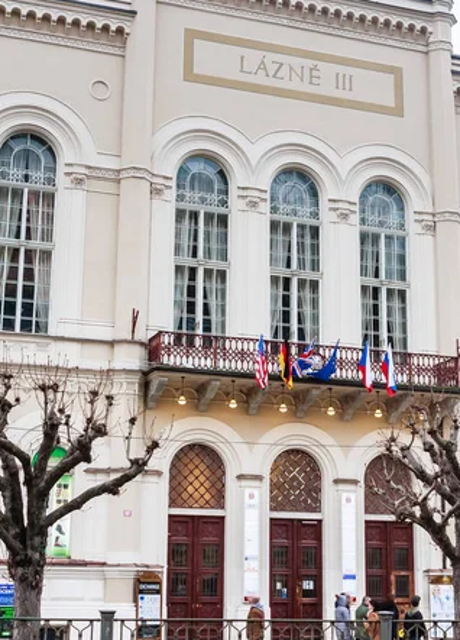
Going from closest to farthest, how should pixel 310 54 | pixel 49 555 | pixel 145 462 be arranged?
1. pixel 145 462
2. pixel 49 555
3. pixel 310 54

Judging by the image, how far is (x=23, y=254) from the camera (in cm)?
2876

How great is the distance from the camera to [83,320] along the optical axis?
28581mm

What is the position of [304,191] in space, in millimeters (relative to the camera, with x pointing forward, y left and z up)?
(31897, -2098, 3604)

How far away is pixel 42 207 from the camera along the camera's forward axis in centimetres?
2922

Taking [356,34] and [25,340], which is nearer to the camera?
[25,340]

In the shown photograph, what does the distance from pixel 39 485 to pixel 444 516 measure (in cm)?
822

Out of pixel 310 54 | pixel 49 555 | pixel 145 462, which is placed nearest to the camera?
pixel 145 462

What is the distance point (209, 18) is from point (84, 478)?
13.2m

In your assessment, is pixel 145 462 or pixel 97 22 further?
pixel 97 22

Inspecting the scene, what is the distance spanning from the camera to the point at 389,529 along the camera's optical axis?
30432 millimetres

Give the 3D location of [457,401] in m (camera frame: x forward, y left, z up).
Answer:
(30.90, -6.18, -2.21)

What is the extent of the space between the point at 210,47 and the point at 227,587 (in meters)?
14.5

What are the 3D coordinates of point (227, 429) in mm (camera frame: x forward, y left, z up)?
(29265, 56, -2800)

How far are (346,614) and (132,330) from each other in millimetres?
8572

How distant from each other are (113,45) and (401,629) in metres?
17.6

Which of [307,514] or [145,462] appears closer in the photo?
[145,462]

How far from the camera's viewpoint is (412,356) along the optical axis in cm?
3072

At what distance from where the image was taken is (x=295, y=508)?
29850mm

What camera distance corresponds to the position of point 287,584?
2916cm

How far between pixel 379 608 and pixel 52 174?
1359 cm

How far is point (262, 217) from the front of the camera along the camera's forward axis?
3085cm

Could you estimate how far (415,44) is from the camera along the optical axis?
3374 cm
